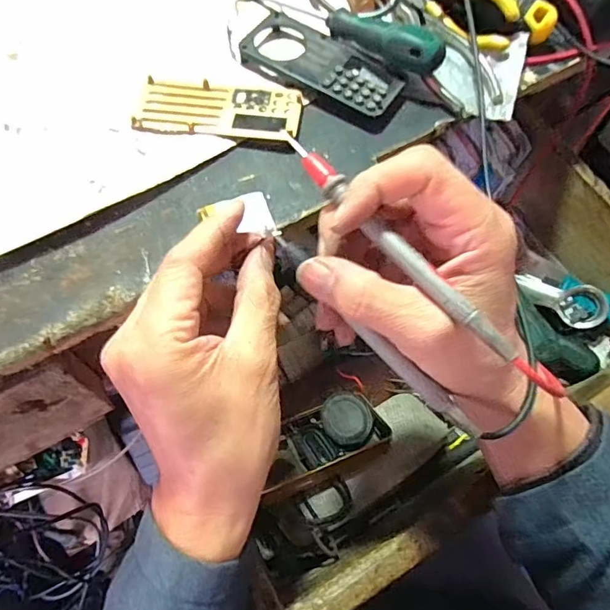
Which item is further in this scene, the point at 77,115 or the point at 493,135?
the point at 493,135

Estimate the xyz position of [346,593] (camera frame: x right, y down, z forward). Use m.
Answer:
(0.023, 0.167, 0.287)

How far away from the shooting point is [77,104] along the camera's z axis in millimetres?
307

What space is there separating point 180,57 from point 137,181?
0.353 ft

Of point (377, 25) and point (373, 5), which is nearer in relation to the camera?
point (377, 25)

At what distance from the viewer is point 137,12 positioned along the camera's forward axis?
341 mm

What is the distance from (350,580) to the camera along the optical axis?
0.955ft

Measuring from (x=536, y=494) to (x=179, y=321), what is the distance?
0.209 metres

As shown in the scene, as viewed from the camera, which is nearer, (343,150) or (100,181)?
(100,181)

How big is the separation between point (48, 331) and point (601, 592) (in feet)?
1.057

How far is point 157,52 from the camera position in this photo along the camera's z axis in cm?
32.8

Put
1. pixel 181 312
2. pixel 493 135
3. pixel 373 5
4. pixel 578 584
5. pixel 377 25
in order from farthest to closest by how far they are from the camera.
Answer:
pixel 493 135
pixel 373 5
pixel 377 25
pixel 578 584
pixel 181 312

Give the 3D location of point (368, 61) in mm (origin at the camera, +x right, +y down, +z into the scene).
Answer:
(41, -162, 330)

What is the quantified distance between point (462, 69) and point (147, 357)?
0.963 ft

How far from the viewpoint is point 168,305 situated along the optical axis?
0.200 m

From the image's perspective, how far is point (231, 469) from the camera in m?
0.212

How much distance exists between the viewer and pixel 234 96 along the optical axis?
12.42 inches

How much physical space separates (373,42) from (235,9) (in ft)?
0.351

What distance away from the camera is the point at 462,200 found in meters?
0.213

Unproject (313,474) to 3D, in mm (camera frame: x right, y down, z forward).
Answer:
(5, 121, 349)

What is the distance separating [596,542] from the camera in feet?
0.871

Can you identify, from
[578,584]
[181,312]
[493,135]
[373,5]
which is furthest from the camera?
[493,135]

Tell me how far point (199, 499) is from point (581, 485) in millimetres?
195
